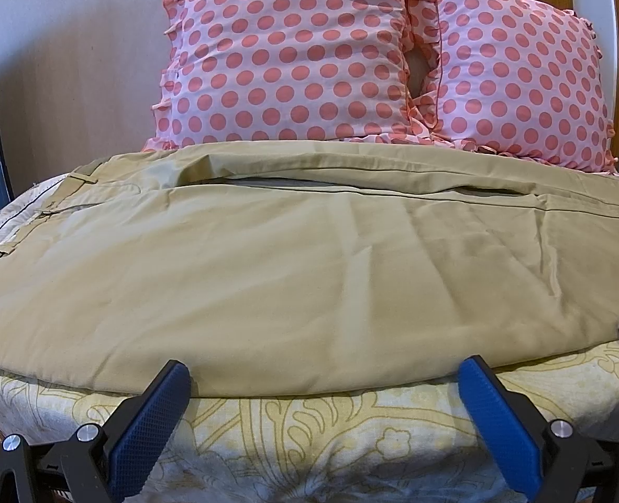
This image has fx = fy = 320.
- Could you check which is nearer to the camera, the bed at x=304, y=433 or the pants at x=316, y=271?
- The bed
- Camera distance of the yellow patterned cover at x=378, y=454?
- 8.9 centimeters
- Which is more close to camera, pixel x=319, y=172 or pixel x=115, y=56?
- Pixel x=319, y=172
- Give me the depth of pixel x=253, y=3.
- 43.4 centimeters
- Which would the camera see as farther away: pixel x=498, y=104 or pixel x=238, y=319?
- Pixel x=498, y=104
